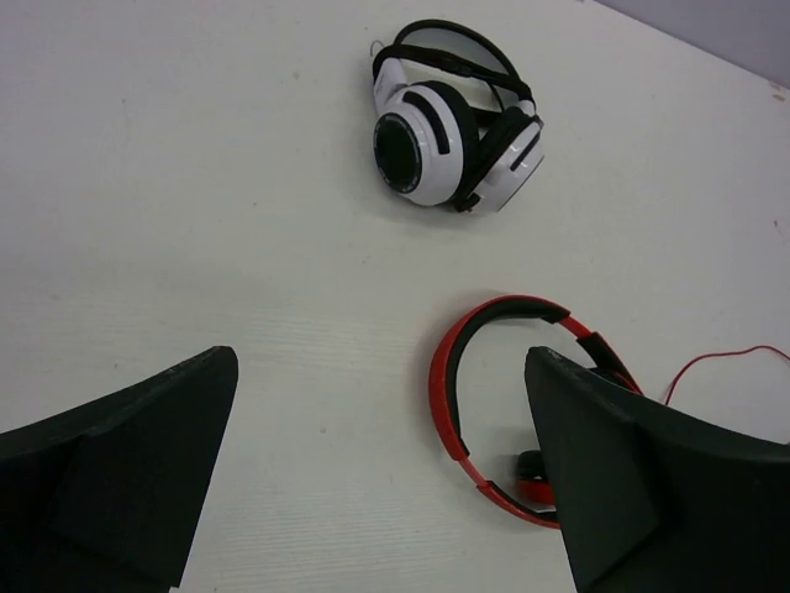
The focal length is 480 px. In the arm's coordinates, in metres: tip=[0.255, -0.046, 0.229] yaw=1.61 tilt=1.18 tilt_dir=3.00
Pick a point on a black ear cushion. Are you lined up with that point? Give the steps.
Black ear cushion: at (462, 111)
Where the gripper would land, going straight down: (268, 398)
Gap right in the picture ≈ 0.118 m
Gap up in the picture ≈ 0.213 m
Picture right, in the arm's axes = (cos(yaw), sin(yaw)) = (cos(1.61), sin(1.61)) = (-0.039, 0.999)
Picture up, in the arm's axes = (-sin(yaw), cos(yaw)) = (-0.999, -0.039)
Move = gap right * picture right + gap up * picture up = 0.118 * (-0.039, 0.999) + 0.213 * (-0.999, -0.039) = (-0.217, 0.110) m
Goal = tip + move = (0.255, -0.046) + (-0.217, 0.110) = (0.038, 0.064) m
Distance to move = sqrt((-0.217)^2 + 0.110^2) = 0.243 m
Lined up (within 0.02 m)? 0.243 >= 0.02, so no
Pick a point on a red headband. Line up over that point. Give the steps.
Red headband: at (514, 305)
Where the gripper would land, going straight down: (268, 398)
Gap right in the picture ≈ 0.203 m
Gap up in the picture ≈ 0.082 m
Picture right, in the arm's axes = (cos(yaw), sin(yaw)) = (cos(1.61), sin(1.61)) = (-0.039, 0.999)
Picture up, in the arm's axes = (-sin(yaw), cos(yaw)) = (-0.999, -0.039)
Move = gap right * picture right + gap up * picture up = 0.203 * (-0.039, 0.999) + 0.082 * (-0.999, -0.039) = (-0.090, 0.200) m
Goal = tip + move = (0.255, -0.046) + (-0.090, 0.200) = (0.165, 0.154) m
Distance to move = sqrt((-0.090)^2 + 0.200^2) = 0.219 m
Lined up before moving (within 0.02 m)? 0.219 >= 0.02, so no
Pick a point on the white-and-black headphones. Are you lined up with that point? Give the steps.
White-and-black headphones: at (435, 159)
Where the gripper would land, going straight down: (268, 398)
Gap right in the picture ≈ 0.102 m
Gap up in the picture ≈ 0.176 m
Picture right, in the arm's axes = (cos(yaw), sin(yaw)) = (cos(1.61), sin(1.61)) = (-0.039, 0.999)
Picture up, in the arm's axes = (-sin(yaw), cos(yaw)) = (-0.999, -0.039)
Move = gap right * picture right + gap up * picture up = 0.102 * (-0.039, 0.999) + 0.176 * (-0.999, -0.039) = (-0.180, 0.095) m
Goal = tip + move = (0.255, -0.046) + (-0.180, 0.095) = (0.075, 0.049) m
Distance to move = sqrt((-0.180)^2 + 0.095^2) = 0.204 m
Lined up (within 0.02 m)? 0.204 >= 0.02, so no
